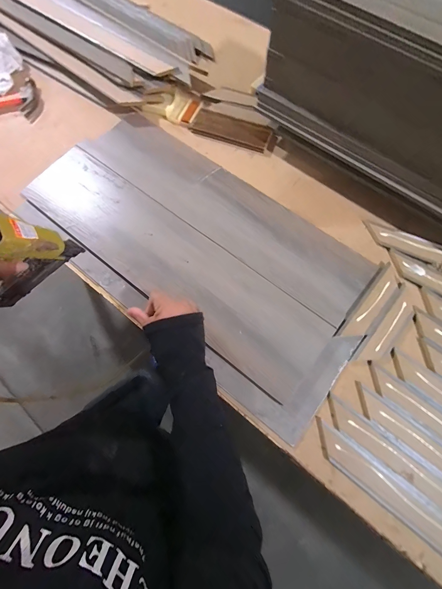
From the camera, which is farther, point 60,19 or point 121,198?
point 60,19

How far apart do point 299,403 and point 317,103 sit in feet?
1.843

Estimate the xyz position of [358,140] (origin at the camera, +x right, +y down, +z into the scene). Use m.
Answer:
(0.268, -0.301, 0.507)

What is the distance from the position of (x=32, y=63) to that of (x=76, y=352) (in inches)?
43.70

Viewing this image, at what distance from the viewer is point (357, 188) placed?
0.548 meters

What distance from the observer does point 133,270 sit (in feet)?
1.650

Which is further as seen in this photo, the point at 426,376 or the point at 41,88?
the point at 41,88

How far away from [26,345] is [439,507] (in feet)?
5.346

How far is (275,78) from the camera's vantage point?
1.631 ft

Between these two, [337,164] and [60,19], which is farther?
[60,19]

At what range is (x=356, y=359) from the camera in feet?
1.507

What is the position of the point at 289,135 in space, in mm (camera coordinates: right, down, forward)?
(153, -352, 577)

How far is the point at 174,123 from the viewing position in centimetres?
63.8

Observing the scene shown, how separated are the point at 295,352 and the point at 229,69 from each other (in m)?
0.774

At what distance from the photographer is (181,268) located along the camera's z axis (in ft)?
1.628

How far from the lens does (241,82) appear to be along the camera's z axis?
722 millimetres

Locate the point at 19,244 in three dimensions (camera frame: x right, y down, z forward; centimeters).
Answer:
(-24.4, -6.1, 31.6)

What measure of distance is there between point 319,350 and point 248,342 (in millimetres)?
125

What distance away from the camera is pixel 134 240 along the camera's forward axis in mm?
521

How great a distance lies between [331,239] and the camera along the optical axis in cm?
52.3

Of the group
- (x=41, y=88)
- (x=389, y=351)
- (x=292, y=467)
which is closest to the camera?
(x=389, y=351)

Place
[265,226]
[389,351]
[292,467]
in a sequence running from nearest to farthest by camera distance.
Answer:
[389,351] < [265,226] < [292,467]

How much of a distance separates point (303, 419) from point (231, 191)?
468 millimetres
